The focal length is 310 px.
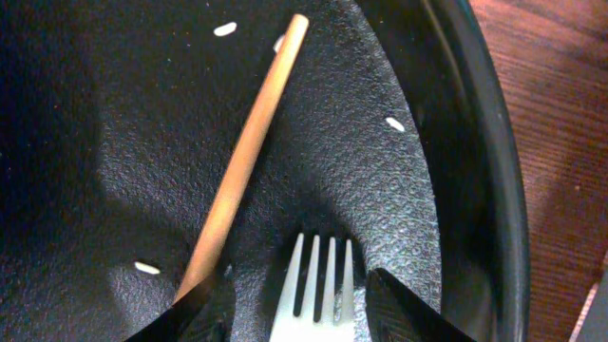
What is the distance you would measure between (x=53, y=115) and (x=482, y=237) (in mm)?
134

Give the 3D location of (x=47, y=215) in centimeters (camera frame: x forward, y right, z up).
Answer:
(9.2, -7.7, -1.4)

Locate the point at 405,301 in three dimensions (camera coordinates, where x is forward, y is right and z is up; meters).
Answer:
(0.070, 0.024, -0.030)

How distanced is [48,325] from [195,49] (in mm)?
97

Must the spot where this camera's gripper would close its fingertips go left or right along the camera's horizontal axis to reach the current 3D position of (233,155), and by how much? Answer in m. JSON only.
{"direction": "left", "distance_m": 0.021}

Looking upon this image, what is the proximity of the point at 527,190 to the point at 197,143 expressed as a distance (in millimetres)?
112

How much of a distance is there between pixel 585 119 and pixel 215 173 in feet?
0.42

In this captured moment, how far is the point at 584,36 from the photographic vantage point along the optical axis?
0.10 meters

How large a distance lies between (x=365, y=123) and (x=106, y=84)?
0.08m

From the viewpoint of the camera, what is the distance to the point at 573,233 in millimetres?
110

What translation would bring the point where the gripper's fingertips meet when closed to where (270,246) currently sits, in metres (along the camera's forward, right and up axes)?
(0.005, -0.010, 0.010)

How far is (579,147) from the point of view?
4.22 inches

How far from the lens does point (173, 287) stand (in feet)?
0.32

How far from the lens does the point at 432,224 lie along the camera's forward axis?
103 millimetres

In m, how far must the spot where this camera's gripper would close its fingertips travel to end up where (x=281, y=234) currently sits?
0.02

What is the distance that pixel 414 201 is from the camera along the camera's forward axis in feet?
0.34

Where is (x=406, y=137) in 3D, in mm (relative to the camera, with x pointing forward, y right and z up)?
(99, 34, 11)

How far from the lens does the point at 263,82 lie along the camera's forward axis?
0.09 meters

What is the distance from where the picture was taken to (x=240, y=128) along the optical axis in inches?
3.71

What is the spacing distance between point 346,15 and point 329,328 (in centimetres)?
9.3

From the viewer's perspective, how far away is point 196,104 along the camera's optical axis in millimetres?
92
